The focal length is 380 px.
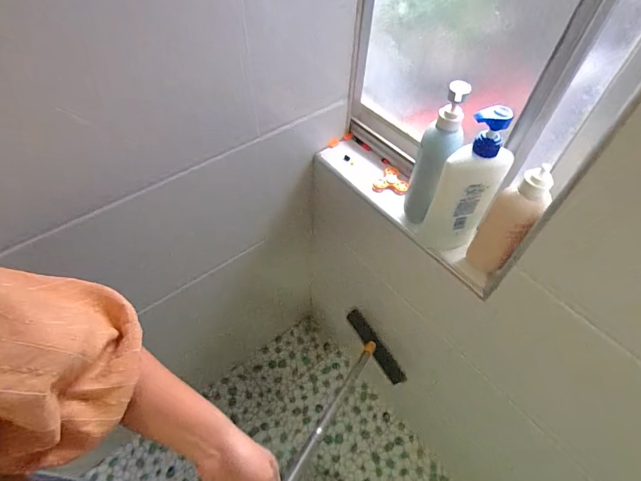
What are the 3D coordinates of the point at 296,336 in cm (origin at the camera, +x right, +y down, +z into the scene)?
(-8.7, 34.7, 139.2)

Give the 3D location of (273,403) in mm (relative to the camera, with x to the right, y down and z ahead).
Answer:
(-152, 532, 1258)

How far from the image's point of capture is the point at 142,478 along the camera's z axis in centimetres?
113.1

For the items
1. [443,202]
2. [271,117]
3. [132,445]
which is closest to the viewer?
[443,202]

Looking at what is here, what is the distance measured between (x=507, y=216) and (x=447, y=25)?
1.654 ft

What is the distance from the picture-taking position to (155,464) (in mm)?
1143

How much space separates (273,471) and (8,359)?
0.945ft

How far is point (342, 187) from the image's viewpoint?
890 mm

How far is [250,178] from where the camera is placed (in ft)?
2.583

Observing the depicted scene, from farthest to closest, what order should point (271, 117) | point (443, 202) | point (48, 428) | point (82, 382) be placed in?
1. point (271, 117)
2. point (443, 202)
3. point (82, 382)
4. point (48, 428)

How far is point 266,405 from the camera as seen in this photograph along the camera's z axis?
1248 mm

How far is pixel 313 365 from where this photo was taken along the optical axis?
1.346m

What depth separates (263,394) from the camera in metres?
1.274

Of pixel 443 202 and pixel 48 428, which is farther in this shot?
pixel 443 202

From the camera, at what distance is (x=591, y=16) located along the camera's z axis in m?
0.424

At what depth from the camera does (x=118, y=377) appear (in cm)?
34.2

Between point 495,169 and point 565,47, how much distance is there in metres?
0.162

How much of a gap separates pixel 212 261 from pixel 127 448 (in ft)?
2.401

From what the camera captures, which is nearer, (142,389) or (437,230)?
(142,389)

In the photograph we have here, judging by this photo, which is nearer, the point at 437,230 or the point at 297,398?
the point at 437,230

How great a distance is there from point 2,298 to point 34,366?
5.1 cm

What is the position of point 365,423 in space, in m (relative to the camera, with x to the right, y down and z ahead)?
(0.145, 0.588, 1.236)

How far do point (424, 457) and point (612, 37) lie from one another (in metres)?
1.158
